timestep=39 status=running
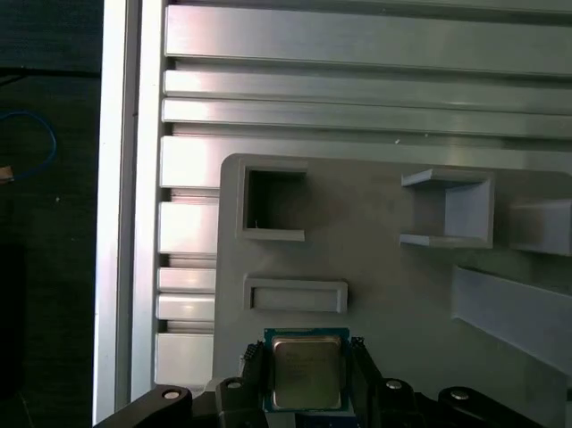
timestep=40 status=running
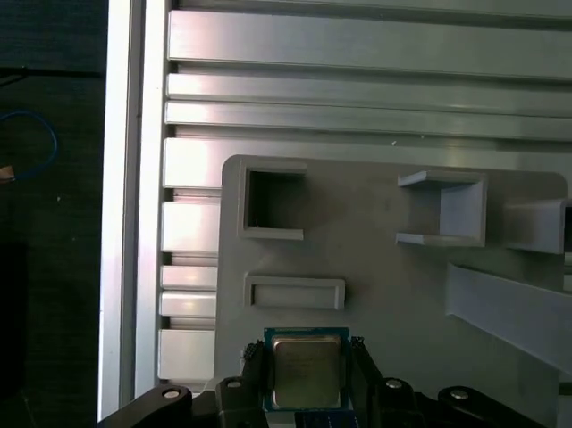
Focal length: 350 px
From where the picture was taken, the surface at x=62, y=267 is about 104.5 cm away.
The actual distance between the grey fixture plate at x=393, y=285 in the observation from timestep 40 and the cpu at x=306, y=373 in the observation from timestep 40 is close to 9.6 cm.
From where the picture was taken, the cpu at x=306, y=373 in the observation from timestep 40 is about 14.3 cm away.
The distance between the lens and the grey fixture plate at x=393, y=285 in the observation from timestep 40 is 21.7 cm.
